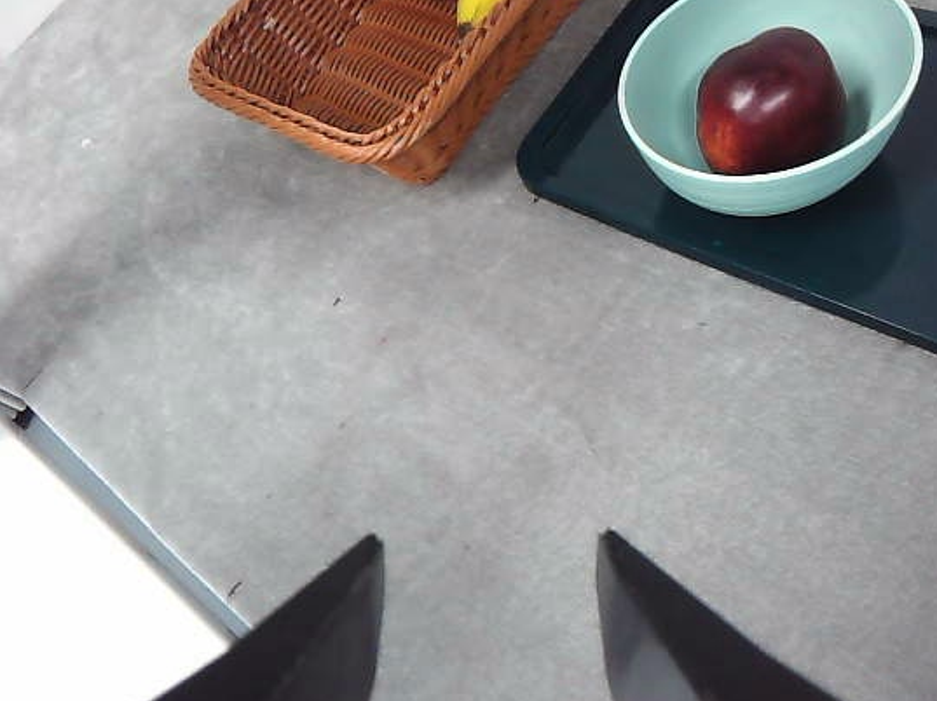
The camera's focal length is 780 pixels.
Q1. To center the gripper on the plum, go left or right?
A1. Confirmed: right.

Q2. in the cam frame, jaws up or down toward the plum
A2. Up, in the image.

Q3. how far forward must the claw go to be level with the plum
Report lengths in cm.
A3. Roughly 23.9 cm ahead of the tips.

